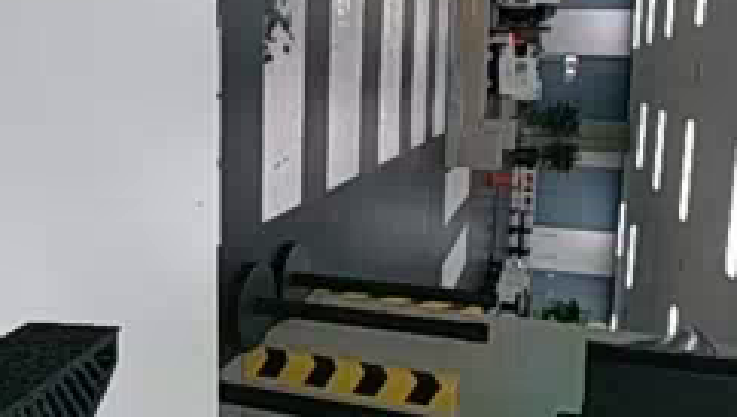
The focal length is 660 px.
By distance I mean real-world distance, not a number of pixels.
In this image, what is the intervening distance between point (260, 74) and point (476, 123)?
207.09 inches

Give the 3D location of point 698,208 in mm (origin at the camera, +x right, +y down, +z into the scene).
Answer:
(3643, -13, 7347)

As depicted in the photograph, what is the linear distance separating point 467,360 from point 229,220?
1031mm

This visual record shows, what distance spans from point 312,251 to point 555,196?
10548mm

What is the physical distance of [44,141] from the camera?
0.424 meters

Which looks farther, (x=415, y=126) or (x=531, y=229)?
(x=531, y=229)

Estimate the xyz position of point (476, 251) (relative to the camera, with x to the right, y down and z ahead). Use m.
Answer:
(1.603, 0.611, 9.981)

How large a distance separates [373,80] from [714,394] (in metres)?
2.753

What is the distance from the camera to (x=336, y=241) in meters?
3.472

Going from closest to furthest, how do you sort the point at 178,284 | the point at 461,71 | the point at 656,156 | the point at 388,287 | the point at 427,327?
the point at 178,284 → the point at 427,327 → the point at 388,287 → the point at 461,71 → the point at 656,156

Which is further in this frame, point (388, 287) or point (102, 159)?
point (388, 287)

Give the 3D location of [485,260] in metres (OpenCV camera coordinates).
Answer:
(2.010, 0.863, 11.547)

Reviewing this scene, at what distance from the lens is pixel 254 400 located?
1640 mm

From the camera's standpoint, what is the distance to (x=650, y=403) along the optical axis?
1.478m

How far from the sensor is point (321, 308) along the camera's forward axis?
240.8 centimetres

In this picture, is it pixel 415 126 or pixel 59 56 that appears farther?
pixel 415 126

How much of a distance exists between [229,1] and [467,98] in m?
5.140

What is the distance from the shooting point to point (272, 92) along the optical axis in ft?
8.302

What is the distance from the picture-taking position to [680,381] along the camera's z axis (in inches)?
58.08

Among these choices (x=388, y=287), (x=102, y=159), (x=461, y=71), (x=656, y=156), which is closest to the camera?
(x=102, y=159)

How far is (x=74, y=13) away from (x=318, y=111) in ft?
8.621

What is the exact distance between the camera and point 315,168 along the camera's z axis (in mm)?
3058

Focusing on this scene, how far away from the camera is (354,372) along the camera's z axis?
2.420 m
